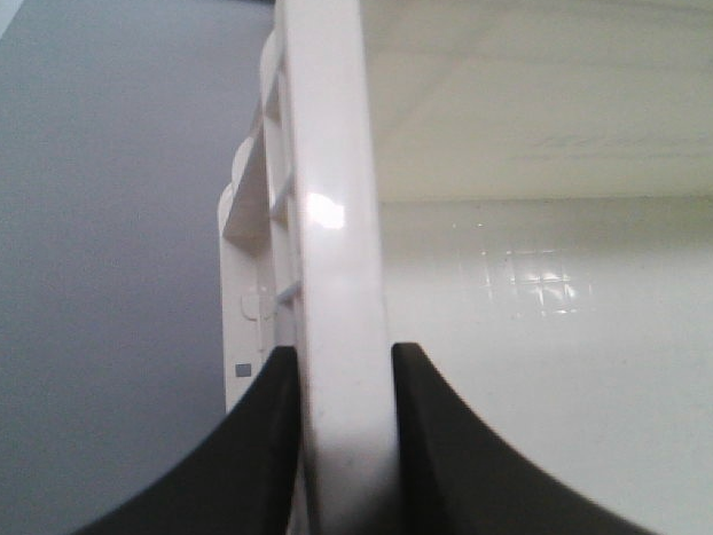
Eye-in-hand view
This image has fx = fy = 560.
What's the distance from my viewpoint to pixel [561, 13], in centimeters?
17.8 centimeters or so.
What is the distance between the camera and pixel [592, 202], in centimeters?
37.4 centimeters, roughly.
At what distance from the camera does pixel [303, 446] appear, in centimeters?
The camera is 8.1 centimeters from pixel [303, 446].
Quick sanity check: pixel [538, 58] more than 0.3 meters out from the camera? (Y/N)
N
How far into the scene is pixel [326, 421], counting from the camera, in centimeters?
8.9 centimeters, roughly.
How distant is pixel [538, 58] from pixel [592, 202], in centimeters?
19.9 centimeters
